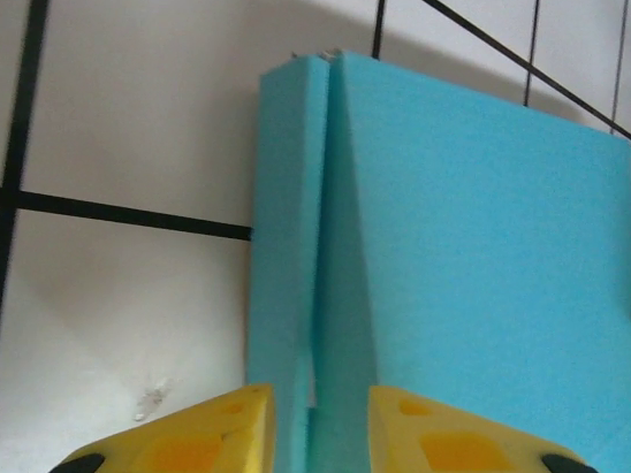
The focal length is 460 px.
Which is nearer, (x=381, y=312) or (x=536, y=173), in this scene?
(x=381, y=312)

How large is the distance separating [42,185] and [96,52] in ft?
0.112

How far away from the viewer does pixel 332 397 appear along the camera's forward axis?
11.2 centimetres

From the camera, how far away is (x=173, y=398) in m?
0.123

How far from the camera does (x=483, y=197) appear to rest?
0.471 ft

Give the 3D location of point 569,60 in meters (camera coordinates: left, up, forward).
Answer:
(-0.136, 0.095, 0.244)

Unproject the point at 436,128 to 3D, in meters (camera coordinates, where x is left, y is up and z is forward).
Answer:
(-0.035, 0.031, 0.133)

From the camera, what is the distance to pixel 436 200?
0.425 feet

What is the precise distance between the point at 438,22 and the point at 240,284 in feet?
0.426

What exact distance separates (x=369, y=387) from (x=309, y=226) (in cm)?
4.1

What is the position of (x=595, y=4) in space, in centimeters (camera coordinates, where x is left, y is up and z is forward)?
(-16.0, 13.2, 25.9)

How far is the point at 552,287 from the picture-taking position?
0.165 meters

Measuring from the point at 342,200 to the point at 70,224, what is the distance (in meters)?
0.065

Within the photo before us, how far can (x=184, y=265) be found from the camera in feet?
0.405

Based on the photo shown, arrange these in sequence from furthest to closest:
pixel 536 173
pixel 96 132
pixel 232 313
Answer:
pixel 536 173, pixel 232 313, pixel 96 132

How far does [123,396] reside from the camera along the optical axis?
11.5 centimetres

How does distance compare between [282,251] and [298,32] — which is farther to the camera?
[298,32]

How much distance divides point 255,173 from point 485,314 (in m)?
0.082

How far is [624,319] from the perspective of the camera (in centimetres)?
20.5

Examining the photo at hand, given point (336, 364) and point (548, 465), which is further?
point (336, 364)

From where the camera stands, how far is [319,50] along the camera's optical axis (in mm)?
147

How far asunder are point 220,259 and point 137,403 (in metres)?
0.043

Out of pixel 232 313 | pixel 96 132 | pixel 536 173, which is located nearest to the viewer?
pixel 96 132
